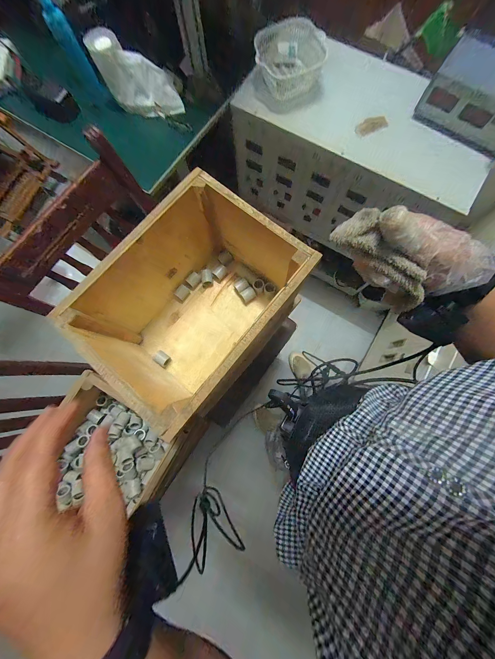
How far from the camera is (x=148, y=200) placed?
1.959 feet

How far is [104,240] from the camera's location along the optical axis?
58.8cm

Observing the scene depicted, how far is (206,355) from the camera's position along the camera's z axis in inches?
24.85

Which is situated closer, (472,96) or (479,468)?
(479,468)

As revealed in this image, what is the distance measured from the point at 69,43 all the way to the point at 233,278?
0.71 m

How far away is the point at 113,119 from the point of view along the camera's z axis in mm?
718

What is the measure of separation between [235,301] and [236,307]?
0.068 ft

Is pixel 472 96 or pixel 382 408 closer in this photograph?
pixel 382 408

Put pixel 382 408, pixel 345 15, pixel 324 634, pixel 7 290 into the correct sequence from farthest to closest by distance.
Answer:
pixel 345 15 > pixel 7 290 > pixel 382 408 > pixel 324 634

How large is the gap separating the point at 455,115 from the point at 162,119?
78.9 cm

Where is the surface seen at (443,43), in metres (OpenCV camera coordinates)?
(0.500, -0.733, 0.590)

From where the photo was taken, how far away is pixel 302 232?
100.6 centimetres

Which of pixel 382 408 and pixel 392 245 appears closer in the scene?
pixel 392 245

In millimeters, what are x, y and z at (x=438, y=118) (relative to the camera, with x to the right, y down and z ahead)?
(497, -550, 601)

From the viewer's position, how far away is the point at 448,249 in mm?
204

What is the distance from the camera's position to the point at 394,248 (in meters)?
0.21

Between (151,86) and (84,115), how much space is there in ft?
0.90

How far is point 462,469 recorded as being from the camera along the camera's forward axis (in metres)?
0.18

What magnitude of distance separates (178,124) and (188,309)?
55.7cm

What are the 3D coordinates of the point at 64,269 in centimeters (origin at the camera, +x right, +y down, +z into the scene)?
(-44.3, -14.5, 55.8)

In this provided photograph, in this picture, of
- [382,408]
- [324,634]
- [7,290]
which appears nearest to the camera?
[324,634]

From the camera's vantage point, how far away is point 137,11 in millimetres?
640

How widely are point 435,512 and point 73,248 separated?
2.467 ft
